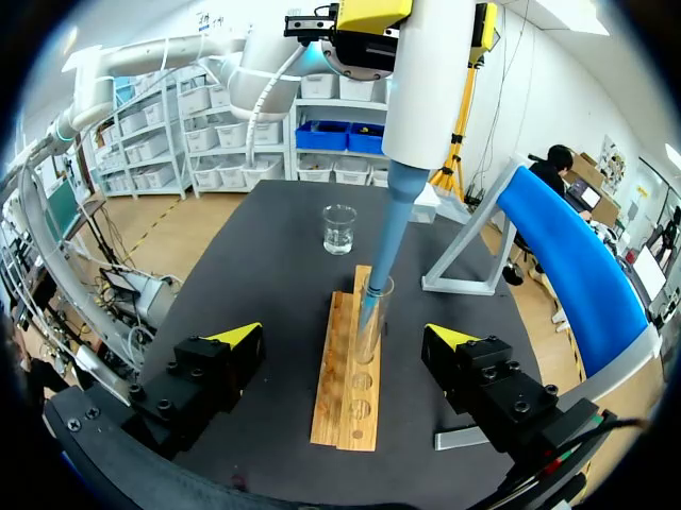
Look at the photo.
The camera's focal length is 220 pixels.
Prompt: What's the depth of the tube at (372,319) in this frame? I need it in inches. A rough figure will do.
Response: About 6 in from the camera.

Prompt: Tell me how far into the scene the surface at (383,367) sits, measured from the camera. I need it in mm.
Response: 286 mm, roughly.

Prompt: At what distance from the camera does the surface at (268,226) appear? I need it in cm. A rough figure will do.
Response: 52 cm from the camera.

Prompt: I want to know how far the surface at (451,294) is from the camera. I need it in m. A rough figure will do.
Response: About 0.39 m from the camera.

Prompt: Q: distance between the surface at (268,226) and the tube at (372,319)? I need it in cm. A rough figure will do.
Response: Looks like 43 cm.

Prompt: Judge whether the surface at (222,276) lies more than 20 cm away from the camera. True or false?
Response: true

